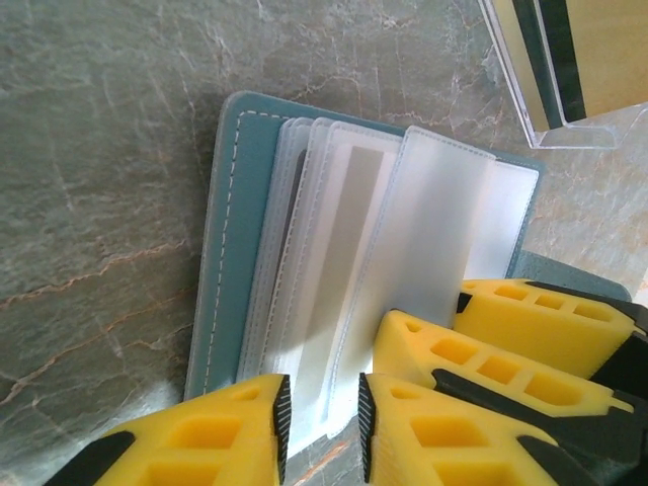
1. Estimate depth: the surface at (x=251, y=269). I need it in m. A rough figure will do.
0.09 meters
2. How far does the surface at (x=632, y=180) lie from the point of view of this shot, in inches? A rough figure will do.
12 inches
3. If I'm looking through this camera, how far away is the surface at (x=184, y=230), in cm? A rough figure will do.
9 centimeters
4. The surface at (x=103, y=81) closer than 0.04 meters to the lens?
Nope
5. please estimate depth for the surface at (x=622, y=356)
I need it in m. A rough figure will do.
0.11 meters
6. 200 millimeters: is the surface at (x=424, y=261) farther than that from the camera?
Nope
